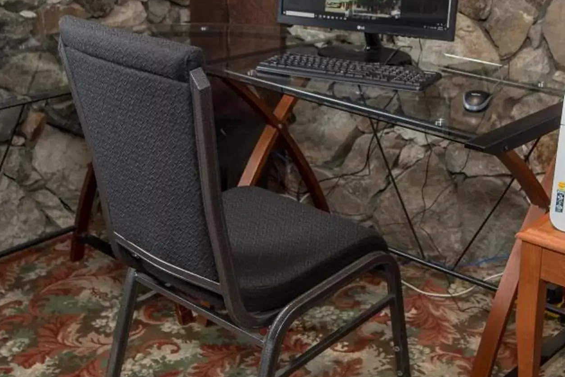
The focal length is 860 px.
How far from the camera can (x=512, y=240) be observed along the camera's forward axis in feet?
8.72

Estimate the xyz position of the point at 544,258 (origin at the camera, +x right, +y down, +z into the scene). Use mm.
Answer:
(531, 140, 1740)

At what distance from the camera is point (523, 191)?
2446mm

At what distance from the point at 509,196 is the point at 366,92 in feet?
2.46

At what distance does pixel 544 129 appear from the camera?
1888 millimetres

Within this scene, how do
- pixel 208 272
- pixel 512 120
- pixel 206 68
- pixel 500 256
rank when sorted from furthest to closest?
1. pixel 500 256
2. pixel 206 68
3. pixel 512 120
4. pixel 208 272

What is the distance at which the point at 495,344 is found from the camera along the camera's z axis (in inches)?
72.1

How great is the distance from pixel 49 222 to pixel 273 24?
1.03m

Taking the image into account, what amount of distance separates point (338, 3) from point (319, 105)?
0.43 meters

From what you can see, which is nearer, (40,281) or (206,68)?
(206,68)

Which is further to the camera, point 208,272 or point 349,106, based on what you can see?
point 349,106

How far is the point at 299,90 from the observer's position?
2.14m

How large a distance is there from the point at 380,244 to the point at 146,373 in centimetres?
76

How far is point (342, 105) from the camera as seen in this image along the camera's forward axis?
204 cm

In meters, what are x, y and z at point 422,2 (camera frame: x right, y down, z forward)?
(0.38, -0.50, 2.29)

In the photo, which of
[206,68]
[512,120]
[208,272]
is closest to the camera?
[208,272]

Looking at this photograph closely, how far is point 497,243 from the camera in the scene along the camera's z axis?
271cm

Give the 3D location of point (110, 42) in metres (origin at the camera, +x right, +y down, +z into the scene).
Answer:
(-0.30, -0.26, 1.52)

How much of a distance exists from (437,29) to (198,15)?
111cm

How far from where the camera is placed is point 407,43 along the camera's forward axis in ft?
8.68

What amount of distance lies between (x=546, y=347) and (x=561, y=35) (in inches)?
33.8

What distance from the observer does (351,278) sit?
5.98 ft

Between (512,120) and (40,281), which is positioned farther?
(40,281)
